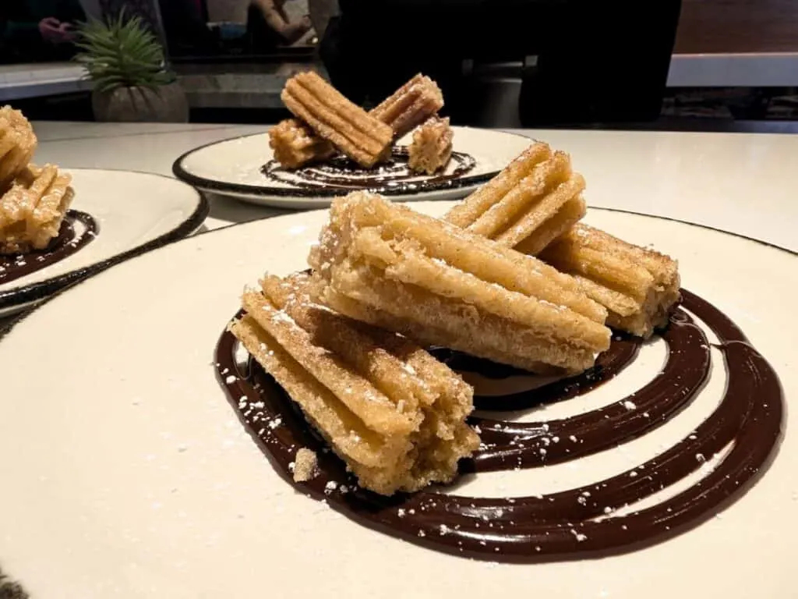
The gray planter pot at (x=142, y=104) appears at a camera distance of 38.5 inches.
